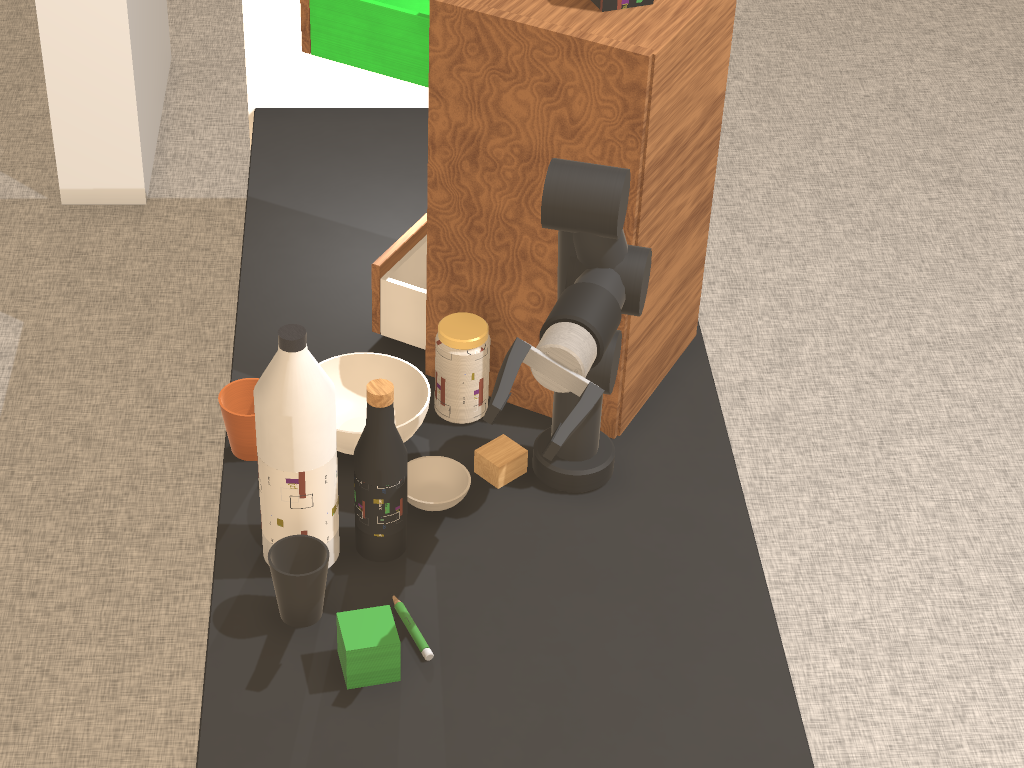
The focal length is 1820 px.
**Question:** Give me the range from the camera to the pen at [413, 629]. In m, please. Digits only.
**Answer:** 2.00

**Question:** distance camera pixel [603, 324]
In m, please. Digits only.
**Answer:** 1.90

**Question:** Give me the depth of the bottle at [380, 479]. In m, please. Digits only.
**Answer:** 2.03

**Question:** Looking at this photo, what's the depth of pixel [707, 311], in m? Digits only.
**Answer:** 3.71

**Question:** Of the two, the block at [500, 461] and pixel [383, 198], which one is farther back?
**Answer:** pixel [383, 198]

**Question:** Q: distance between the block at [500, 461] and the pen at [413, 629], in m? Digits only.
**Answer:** 0.28

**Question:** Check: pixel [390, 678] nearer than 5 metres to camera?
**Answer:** Yes

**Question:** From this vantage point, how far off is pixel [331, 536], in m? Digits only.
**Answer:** 2.07

